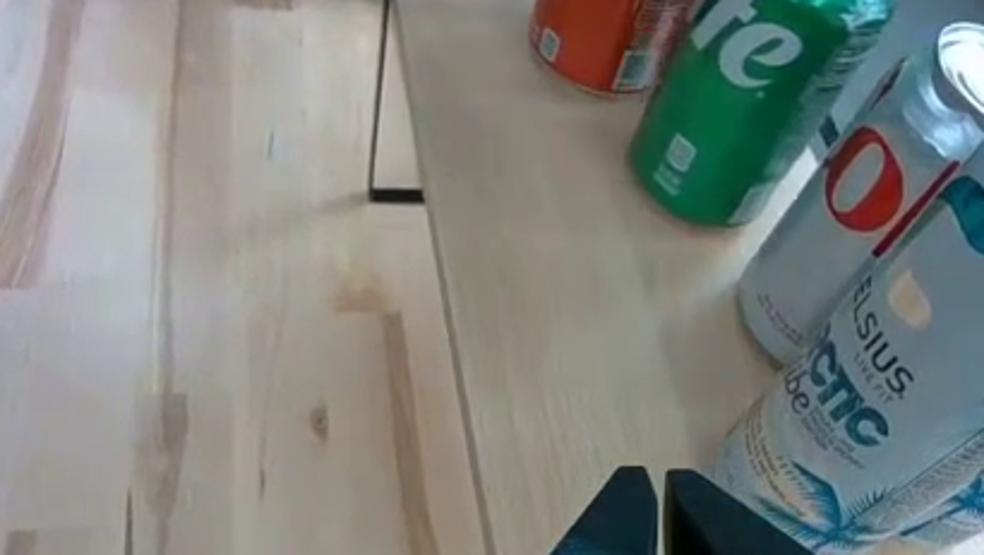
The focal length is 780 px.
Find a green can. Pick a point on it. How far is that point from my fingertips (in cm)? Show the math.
Where the fingertips would meet: pixel (674, 507), depth ≈ 10.9 cm
Green can: pixel (793, 10), depth ≈ 25.1 cm
Ahead = object depth - fingertip depth = 25.1 - 10.9 = 14.2 cm
Right of the fingertips ≈ 5.2 cm
Down from the fingertips ≈ -13.6 cm
Distance = √(ahead² + right² + down²) = √(14.2² + 5.2² + (-13.6)²) = 20.3 cm
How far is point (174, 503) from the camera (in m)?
0.350
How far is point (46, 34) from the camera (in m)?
0.472
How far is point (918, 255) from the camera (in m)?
0.166
